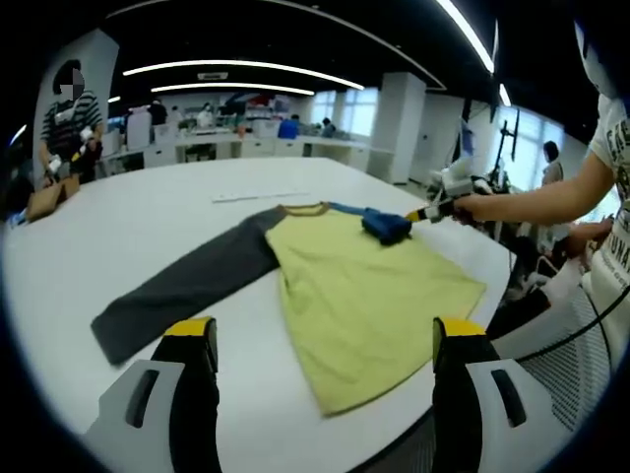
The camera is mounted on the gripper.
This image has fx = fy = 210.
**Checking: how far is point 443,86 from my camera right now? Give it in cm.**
312 cm

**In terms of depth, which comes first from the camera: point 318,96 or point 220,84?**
point 220,84

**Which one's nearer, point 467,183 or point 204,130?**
point 467,183

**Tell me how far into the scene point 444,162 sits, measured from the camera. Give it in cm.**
381 cm

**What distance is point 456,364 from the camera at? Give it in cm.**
6 cm

